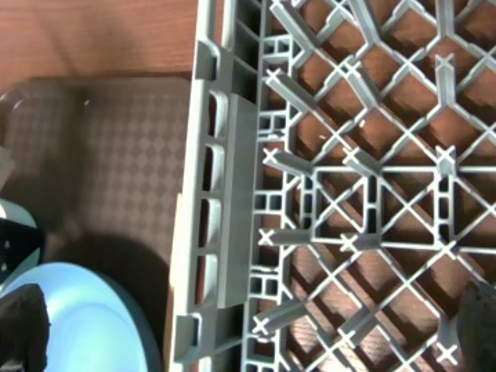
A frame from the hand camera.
Q: Side offset from my fingertips to the plate located at (x=102, y=353)?
A: 14.6 cm left
Q: In camera terms, does the TCP go up or down to point at the plate located at (x=102, y=353)?
A: down
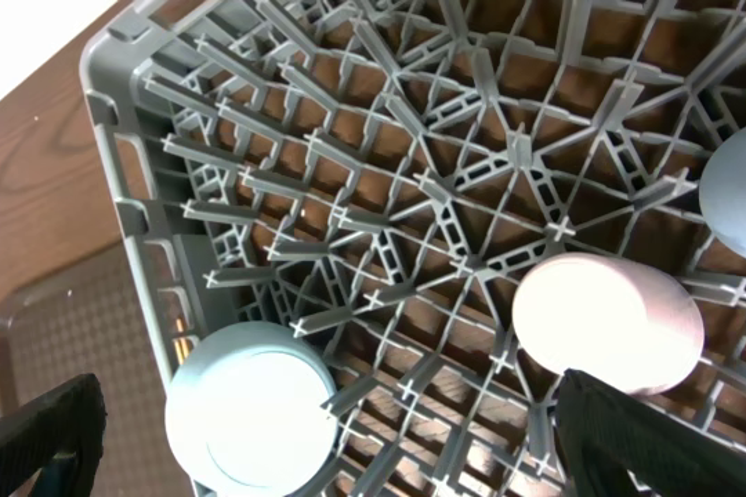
Q: Side offset from my fingertips to the light blue cup located at (x=742, y=173)?
A: 19.0 cm right
Q: In camera terms, does the TCP go up or down to point at the light blue cup located at (x=742, y=173)?
A: up
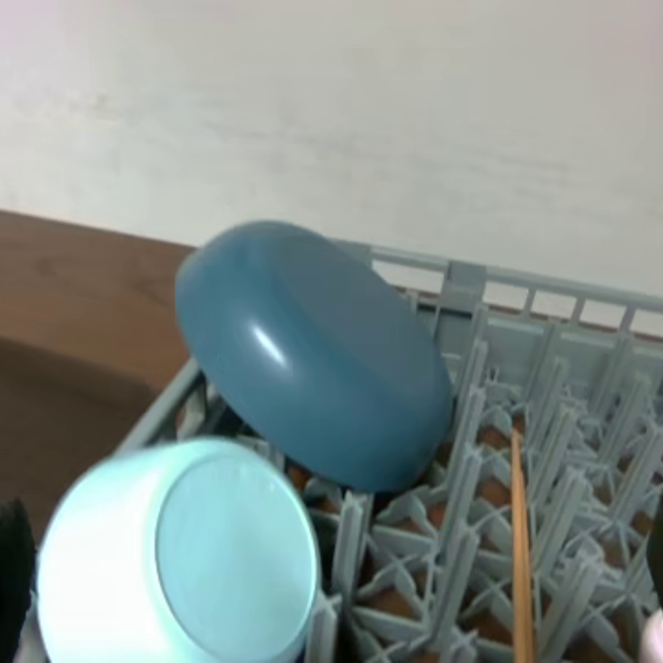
Q: Side offset from my fingertips to the wooden chopstick?
A: 9.7 cm right
Q: In camera terms, does the TCP go up or down to point at the wooden chopstick?
A: down
